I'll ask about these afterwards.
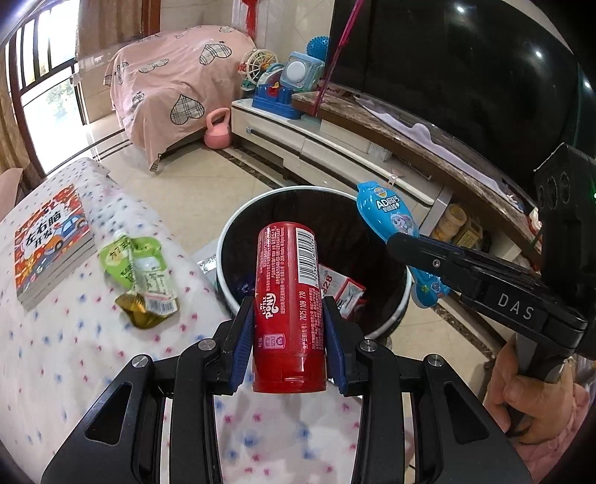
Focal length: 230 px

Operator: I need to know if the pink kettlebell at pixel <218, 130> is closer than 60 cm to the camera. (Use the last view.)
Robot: no
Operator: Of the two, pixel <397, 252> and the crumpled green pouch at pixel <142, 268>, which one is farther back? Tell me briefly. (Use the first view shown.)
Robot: the crumpled green pouch at pixel <142, 268>
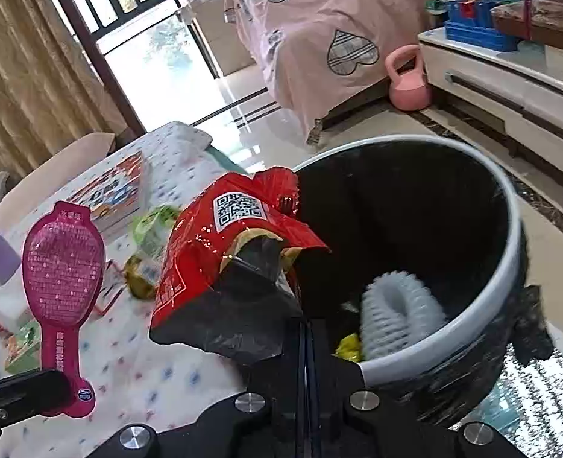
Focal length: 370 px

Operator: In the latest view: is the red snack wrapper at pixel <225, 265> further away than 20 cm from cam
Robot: no
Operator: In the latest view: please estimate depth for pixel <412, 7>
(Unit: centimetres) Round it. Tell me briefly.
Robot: 116 cm from the camera.
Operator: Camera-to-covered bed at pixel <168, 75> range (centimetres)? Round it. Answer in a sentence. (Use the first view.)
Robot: The camera is 95 cm from the covered bed at pixel <168, 75>.
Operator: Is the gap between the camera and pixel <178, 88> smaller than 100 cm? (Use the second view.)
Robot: no
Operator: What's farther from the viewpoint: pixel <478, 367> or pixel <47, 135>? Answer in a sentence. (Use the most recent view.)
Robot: Pixel <47, 135> is further away.
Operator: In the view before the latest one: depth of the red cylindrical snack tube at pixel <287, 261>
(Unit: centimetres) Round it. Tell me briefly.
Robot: Approximately 11 cm.
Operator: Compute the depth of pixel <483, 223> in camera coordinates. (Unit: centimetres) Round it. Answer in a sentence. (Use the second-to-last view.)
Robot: The depth is 64 cm.
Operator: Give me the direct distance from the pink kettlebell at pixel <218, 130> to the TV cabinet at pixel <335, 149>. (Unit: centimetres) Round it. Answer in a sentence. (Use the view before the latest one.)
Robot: It's about 79 cm.
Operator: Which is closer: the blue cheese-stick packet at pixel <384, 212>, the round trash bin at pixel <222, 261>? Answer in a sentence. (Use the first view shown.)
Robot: The blue cheese-stick packet is nearer.
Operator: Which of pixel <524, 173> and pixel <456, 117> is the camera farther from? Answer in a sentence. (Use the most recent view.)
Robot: That would be pixel <456, 117>.
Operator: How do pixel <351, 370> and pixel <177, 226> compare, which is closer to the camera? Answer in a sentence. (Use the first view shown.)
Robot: Pixel <351, 370> is nearer.
